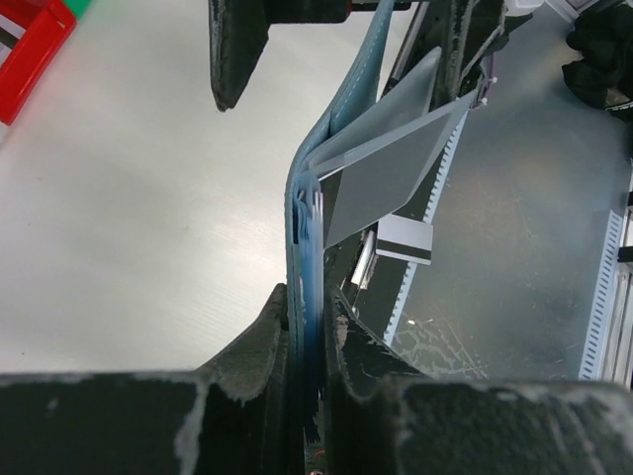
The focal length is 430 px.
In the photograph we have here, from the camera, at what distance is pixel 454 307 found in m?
0.57

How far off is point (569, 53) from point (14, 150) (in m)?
0.84

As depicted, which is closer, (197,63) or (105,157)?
(105,157)

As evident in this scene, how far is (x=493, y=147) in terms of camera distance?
636 mm

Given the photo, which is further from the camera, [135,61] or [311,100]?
[311,100]

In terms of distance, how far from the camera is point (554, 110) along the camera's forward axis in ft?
2.33

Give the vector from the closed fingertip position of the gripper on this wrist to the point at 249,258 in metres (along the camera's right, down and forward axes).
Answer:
(-0.069, 0.004, 0.313)

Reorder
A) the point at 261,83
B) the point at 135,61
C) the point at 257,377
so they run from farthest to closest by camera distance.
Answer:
the point at 261,83, the point at 135,61, the point at 257,377

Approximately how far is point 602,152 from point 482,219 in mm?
328

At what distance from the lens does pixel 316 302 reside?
0.366ft

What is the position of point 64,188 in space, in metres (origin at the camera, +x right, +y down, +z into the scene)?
(-0.235, -0.046, 0.397)

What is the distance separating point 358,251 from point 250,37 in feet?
1.17

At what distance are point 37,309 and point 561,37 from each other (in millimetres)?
874

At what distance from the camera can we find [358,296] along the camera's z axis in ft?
1.67

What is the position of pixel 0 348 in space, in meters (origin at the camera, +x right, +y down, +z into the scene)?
(-0.270, 0.095, 0.360)

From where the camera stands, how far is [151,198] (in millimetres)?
427

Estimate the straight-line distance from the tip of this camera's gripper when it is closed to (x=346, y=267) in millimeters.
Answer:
362

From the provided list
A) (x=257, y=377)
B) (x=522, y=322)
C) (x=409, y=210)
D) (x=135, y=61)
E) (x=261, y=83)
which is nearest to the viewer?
(x=257, y=377)

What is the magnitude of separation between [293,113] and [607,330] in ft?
2.01

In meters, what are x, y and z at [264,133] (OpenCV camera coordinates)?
(-0.059, -0.119, 0.488)

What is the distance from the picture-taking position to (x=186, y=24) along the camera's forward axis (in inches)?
18.36

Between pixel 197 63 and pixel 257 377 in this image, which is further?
pixel 197 63

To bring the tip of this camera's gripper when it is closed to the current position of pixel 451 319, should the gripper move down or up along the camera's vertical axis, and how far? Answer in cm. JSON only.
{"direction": "down", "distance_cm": 8.8}

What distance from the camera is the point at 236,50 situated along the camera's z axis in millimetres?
172

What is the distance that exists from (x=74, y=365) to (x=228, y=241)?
0.598 ft

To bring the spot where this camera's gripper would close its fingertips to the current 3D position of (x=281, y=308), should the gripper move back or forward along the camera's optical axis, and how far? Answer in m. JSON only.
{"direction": "back", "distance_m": 0.033}

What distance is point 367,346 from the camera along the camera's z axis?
0.09 meters
